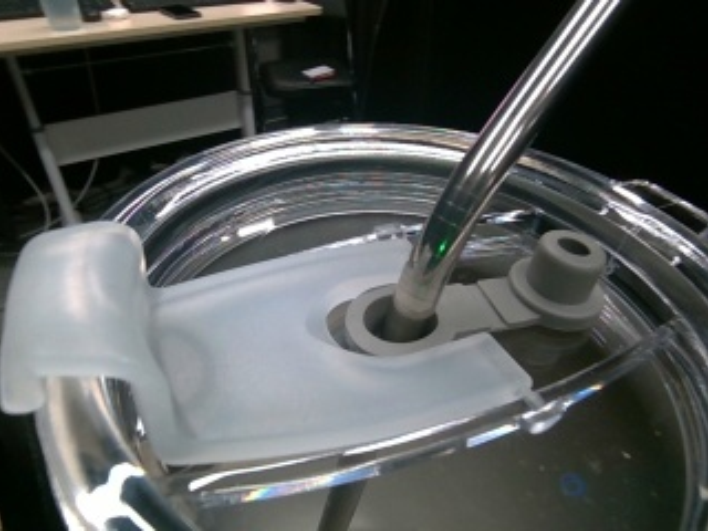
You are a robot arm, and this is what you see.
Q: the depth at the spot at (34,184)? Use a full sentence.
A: The photo places the spot at (34,184) at a depth of 1.72 m.
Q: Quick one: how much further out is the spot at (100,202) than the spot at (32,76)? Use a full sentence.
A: The spot at (100,202) is farther from the camera than the spot at (32,76) by 0.39 m.
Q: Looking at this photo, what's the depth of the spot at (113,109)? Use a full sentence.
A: The distance between the lens and the spot at (113,109) is 1.72 m.
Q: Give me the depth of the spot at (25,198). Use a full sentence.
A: Relative to the camera, the spot at (25,198) sits at a depth of 1.77 m.
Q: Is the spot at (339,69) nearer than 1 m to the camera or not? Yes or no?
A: No
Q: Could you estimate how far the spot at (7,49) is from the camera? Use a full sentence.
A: The distance from the camera to the spot at (7,49) is 1.11 m.
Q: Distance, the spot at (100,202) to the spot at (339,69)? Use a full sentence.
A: The estimated distance from the spot at (339,69) to the spot at (100,202) is 1.14 m.
